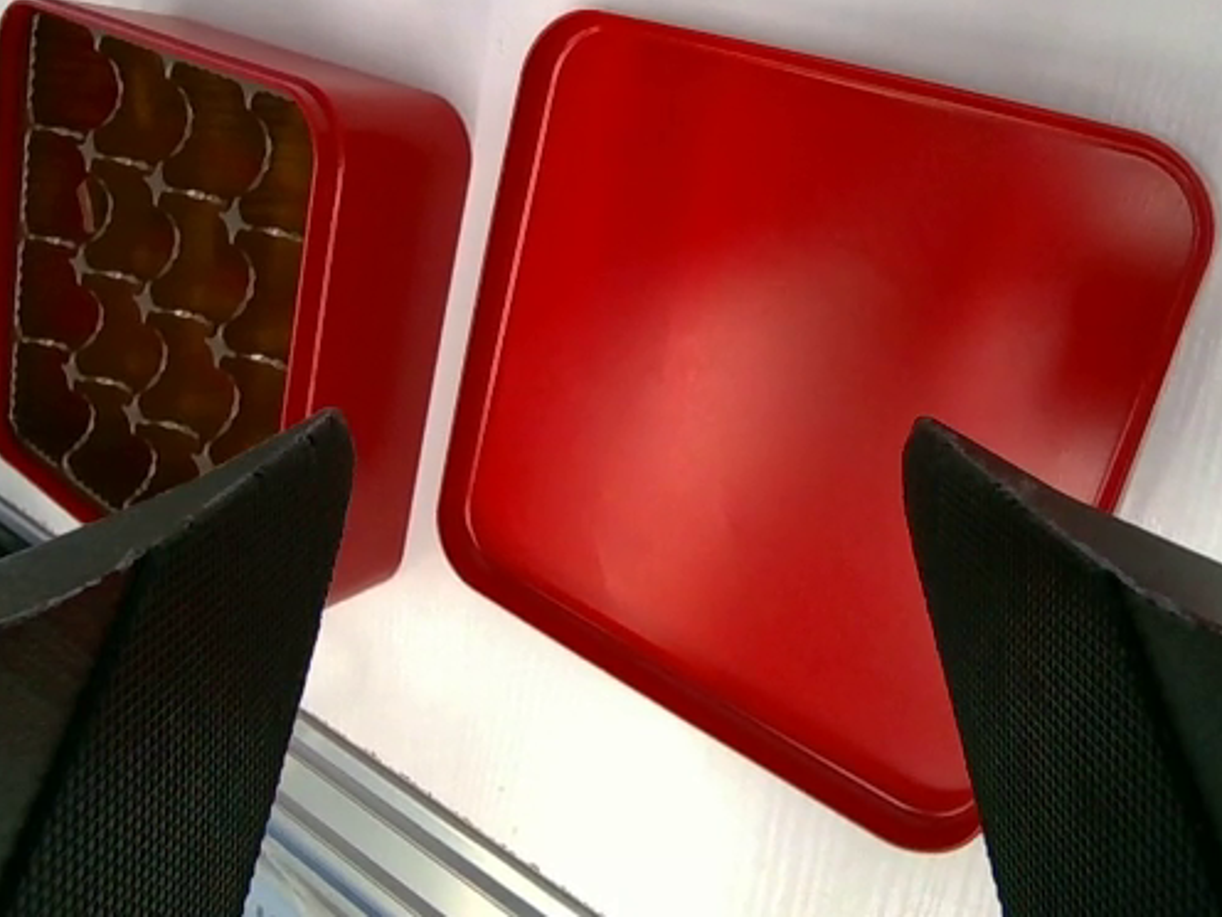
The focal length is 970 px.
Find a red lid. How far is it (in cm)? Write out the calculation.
Pixel: (767, 257)
Opposite edges: (663, 700), (898, 80)
Size in the image = sqrt((898 - 663)^2 + (700 - 80)^2) = 663 px
True size: about 18.8 cm
Distance = focal length * true size / size in the image = 970 * 18.8 / 663 = 27.5 cm
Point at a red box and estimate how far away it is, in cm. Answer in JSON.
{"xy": [230, 213], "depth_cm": 30.1}
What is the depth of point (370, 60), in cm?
32.9
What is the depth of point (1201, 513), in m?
0.210
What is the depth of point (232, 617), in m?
0.106
